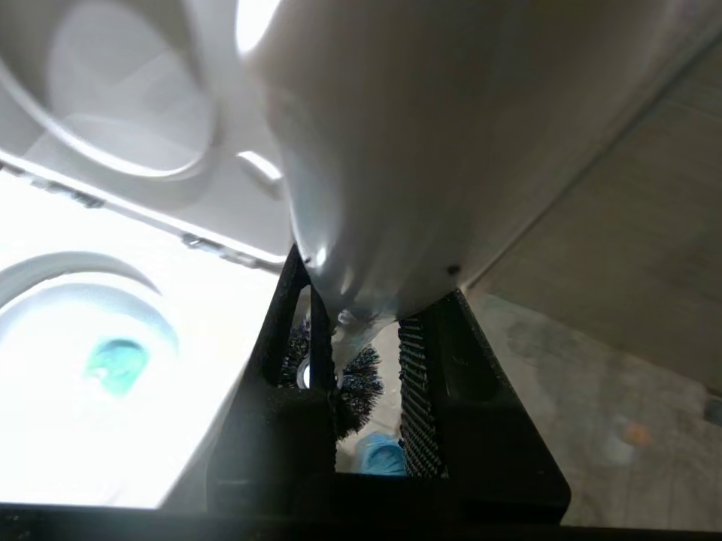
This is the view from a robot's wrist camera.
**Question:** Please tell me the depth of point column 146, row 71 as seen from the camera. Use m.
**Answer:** 0.422 meters

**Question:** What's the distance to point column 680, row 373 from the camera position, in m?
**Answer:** 1.107 meters

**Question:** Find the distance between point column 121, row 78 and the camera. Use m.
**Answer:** 0.437 meters

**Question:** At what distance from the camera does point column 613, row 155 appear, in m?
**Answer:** 0.660 meters

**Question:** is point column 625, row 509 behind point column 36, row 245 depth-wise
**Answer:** yep

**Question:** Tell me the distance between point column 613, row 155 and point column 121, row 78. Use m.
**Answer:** 0.591 meters

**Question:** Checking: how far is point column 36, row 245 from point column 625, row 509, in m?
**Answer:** 1.094 meters

